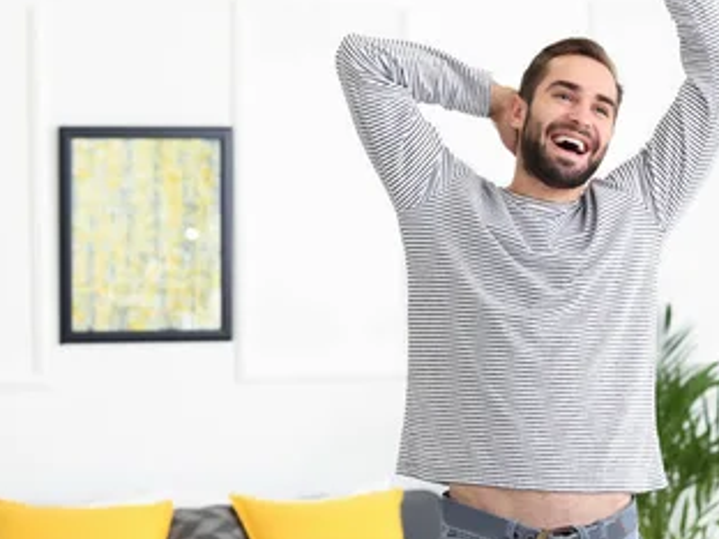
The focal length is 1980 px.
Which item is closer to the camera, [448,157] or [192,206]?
[448,157]

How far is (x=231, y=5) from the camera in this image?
5643mm

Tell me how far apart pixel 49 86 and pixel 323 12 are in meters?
0.81

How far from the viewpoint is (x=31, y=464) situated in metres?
5.46

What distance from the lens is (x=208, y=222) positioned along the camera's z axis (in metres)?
5.61

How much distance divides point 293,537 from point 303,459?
0.51 metres

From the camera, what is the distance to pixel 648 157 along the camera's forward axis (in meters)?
2.90

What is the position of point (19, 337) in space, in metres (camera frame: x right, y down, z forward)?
(-0.93, 0.19, 5.47)

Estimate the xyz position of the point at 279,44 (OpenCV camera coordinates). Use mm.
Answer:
(-227, -642, 5666)

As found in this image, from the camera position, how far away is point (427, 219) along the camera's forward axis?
110 inches

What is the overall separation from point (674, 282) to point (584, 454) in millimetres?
3426

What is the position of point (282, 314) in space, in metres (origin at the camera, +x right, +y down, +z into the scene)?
(-0.22, 0.13, 5.67)

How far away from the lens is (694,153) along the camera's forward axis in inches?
115

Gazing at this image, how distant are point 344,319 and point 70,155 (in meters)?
0.91

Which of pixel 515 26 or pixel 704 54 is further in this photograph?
pixel 515 26

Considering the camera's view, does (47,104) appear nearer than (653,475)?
No

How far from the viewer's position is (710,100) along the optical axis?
115 inches

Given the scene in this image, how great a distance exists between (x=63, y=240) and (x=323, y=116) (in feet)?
2.70

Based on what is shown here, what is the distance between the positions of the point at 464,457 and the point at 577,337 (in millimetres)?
222

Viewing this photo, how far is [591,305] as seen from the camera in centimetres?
269

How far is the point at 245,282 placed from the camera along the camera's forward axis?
5.63m
